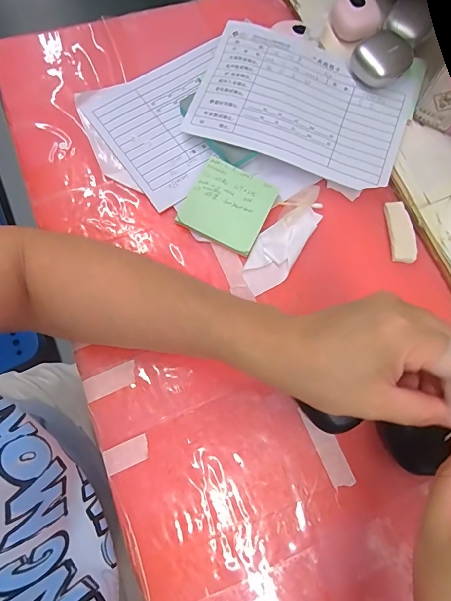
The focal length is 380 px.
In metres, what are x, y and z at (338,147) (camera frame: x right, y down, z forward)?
(0.111, -0.151, 0.373)

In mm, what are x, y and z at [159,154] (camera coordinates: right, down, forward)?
(-66, -147, 381)

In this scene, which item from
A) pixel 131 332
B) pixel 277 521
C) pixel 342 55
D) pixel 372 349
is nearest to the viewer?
pixel 372 349

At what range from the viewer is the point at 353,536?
0.991ft

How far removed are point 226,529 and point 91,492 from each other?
4.31 inches

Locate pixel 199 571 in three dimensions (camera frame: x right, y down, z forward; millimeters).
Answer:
(-20, 206, 287)

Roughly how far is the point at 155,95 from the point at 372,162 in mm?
236

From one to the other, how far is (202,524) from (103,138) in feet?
1.20

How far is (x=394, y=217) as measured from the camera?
1.222ft

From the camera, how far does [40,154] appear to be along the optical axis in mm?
376

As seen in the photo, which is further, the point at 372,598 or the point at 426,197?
the point at 426,197

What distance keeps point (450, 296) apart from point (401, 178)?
123 mm

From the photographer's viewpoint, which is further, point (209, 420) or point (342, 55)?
point (342, 55)

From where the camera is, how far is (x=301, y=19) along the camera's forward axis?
0.43 meters

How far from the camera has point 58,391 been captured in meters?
0.47

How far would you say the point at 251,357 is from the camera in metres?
0.23

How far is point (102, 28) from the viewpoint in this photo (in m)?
0.43

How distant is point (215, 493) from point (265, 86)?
38.3cm

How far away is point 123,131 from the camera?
1.262 ft

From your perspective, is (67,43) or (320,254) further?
(67,43)

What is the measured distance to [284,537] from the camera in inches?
11.70

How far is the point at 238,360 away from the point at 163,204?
0.641ft

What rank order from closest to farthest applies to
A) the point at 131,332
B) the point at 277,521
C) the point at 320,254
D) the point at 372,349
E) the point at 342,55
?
the point at 372,349 → the point at 131,332 → the point at 277,521 → the point at 320,254 → the point at 342,55
